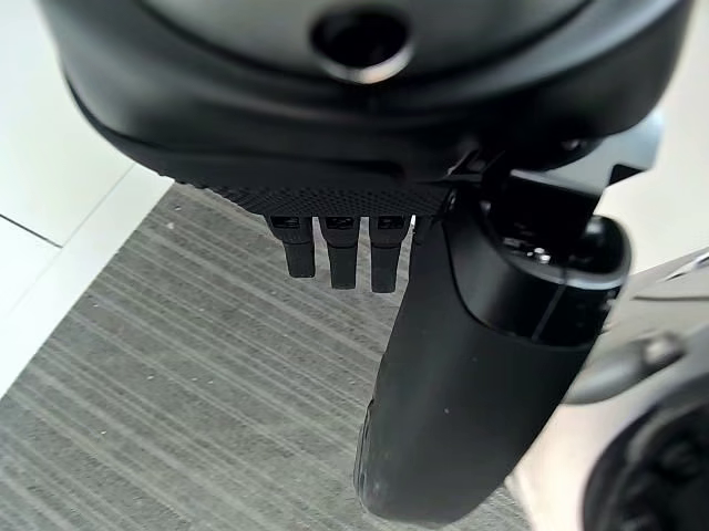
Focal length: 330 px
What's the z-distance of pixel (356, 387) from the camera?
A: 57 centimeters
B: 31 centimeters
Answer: A
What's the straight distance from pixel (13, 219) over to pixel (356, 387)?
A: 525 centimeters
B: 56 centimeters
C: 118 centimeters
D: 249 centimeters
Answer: B
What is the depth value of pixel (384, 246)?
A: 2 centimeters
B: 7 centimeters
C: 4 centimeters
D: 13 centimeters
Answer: D
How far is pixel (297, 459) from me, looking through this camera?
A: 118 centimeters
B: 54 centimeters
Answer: B
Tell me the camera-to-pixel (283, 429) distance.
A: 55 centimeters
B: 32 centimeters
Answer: A
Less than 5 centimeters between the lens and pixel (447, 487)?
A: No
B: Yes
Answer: A
